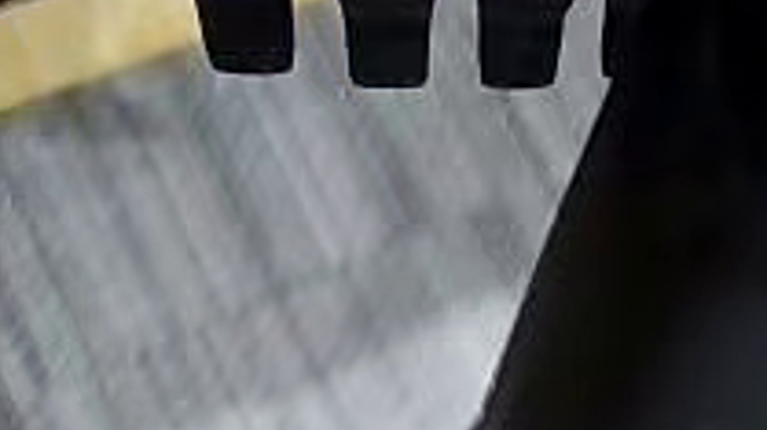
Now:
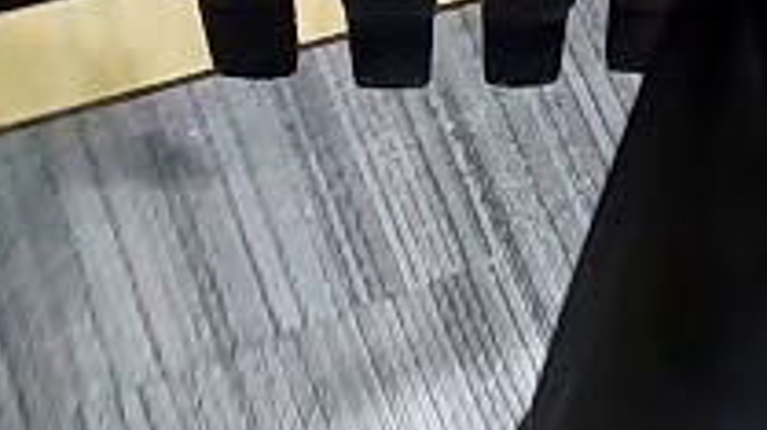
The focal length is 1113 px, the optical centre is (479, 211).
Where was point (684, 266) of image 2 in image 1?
on the gripper
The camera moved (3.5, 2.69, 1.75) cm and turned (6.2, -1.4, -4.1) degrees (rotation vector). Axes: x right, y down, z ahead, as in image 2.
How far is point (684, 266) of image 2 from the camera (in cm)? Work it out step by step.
In image 1: it moves with the camera, so can't triangulate
Estimated depth ≈ 6.1 cm
